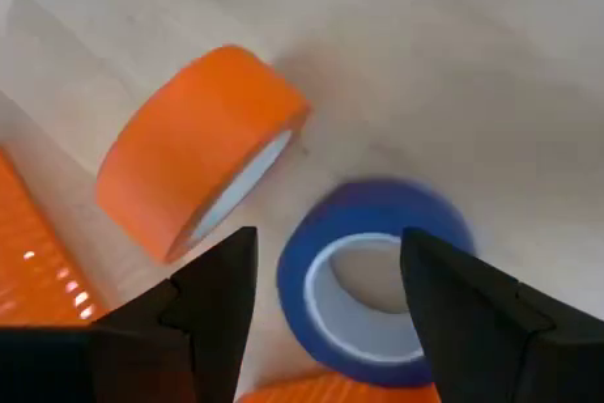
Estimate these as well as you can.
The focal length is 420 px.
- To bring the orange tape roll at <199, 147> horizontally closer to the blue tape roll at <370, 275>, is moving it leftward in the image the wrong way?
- Yes.
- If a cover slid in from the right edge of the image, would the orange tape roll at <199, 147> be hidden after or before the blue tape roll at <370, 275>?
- After.
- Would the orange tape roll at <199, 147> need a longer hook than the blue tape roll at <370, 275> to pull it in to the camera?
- No.
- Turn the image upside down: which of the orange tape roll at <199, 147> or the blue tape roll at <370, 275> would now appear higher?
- The blue tape roll.
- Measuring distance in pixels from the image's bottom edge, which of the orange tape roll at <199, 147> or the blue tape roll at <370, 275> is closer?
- The blue tape roll.
